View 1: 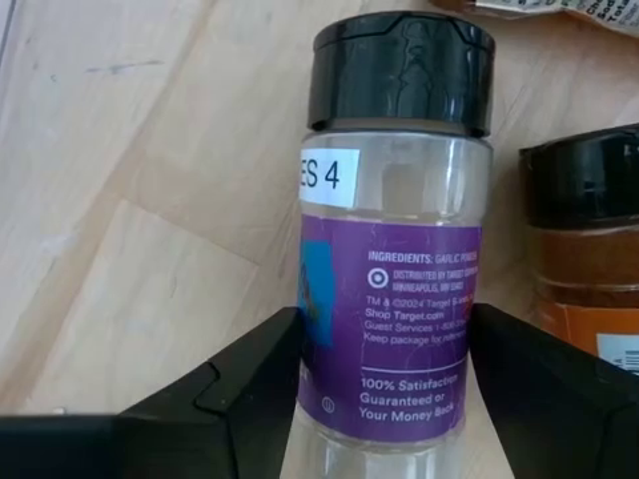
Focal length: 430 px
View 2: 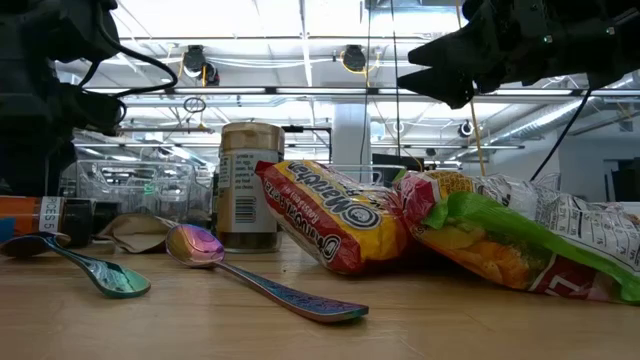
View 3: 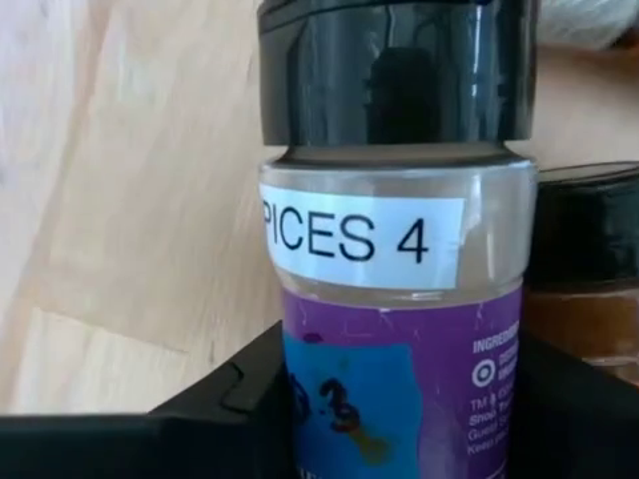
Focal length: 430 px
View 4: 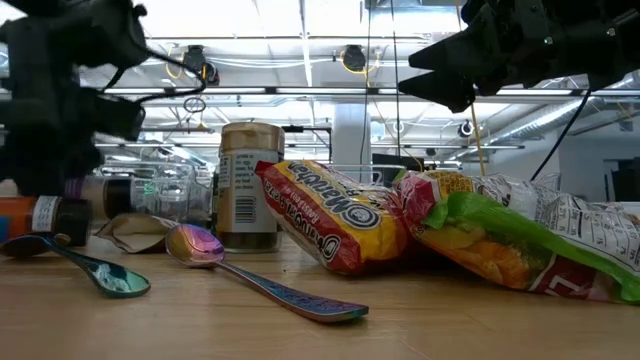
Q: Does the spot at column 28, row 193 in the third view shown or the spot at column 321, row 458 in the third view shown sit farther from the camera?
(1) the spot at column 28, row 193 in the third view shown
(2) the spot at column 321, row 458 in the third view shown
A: (1) the spot at column 28, row 193 in the third view shown
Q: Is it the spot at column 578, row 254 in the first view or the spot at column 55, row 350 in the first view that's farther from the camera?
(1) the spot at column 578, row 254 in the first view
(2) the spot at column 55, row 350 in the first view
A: (2) the spot at column 55, row 350 in the first view
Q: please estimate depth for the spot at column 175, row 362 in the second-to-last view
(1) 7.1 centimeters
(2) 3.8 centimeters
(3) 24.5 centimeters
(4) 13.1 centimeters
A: (4) 13.1 centimeters
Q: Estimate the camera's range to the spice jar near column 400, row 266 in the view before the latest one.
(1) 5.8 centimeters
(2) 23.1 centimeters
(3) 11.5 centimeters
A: (1) 5.8 centimeters
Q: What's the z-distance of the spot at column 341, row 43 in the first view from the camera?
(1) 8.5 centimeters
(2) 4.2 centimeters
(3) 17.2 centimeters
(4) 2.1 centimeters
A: (1) 8.5 centimeters
